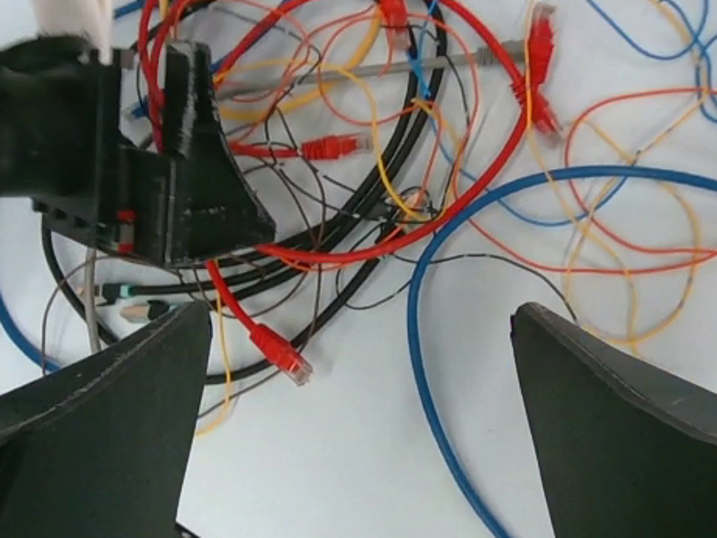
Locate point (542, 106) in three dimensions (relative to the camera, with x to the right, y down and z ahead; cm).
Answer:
(10.5, -9.3, 34.3)

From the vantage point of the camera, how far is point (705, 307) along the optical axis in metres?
0.313

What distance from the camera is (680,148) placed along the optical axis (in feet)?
1.075

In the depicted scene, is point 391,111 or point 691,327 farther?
point 391,111

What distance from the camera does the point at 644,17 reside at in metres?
0.343

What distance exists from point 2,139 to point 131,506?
19.3cm

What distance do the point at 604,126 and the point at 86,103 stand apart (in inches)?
10.61

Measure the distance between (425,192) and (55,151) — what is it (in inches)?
7.60

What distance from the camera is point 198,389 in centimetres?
14.1

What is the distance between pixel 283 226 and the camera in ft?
1.250

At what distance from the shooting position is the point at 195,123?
273mm

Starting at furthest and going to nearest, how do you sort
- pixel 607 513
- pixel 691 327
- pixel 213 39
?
pixel 213 39
pixel 691 327
pixel 607 513

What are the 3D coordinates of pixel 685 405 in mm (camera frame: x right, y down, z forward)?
(46, 19, 84)

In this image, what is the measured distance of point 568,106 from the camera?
0.347 m

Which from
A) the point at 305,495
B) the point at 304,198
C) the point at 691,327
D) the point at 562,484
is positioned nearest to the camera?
the point at 562,484

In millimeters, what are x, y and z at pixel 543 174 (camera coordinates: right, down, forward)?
(103, -53, 337)

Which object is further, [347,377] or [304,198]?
[304,198]

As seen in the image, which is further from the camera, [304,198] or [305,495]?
[304,198]

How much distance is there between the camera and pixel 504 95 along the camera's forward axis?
35.7 centimetres

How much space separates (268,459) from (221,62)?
10.13 inches

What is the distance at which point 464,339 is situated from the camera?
34.2cm

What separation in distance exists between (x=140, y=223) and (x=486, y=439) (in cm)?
21.0
